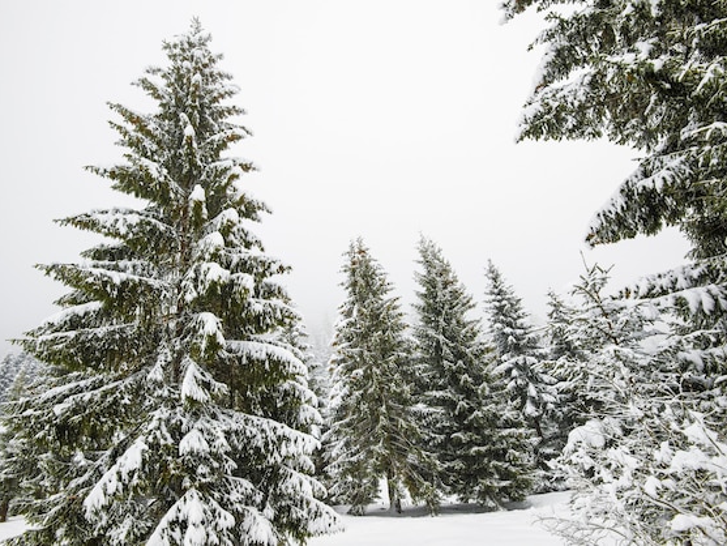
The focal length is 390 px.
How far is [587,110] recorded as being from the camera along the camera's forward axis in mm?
6595

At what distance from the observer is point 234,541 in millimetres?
6786

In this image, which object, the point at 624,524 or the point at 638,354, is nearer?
the point at 624,524

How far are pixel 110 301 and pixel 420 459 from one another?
522 inches

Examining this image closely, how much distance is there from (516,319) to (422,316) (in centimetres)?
685

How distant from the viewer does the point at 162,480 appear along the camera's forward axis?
250 inches

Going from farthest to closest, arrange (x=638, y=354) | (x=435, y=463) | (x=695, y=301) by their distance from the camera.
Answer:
(x=435, y=463) → (x=638, y=354) → (x=695, y=301)

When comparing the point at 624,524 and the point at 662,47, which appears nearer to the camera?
the point at 624,524

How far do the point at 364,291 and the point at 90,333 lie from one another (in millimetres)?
12748

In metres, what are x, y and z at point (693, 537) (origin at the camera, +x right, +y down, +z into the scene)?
(2.39, 1.92, 2.82)

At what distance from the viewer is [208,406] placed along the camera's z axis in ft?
24.3

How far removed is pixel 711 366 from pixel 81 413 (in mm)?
9907

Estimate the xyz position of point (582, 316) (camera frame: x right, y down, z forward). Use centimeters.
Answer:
(332, 66, 588)

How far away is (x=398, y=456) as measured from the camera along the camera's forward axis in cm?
1575

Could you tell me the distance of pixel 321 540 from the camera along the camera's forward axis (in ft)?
37.2

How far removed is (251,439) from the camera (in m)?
7.36

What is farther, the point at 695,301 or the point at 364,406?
the point at 364,406

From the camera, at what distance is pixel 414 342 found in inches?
708

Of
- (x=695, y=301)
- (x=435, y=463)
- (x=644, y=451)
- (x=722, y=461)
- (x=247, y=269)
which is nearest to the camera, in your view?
(x=722, y=461)

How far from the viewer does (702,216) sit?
6.05 metres

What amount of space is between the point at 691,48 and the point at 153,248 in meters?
9.74

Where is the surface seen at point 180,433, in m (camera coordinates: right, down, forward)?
(-3.37, 2.95, 7.08)

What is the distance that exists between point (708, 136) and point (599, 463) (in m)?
3.83
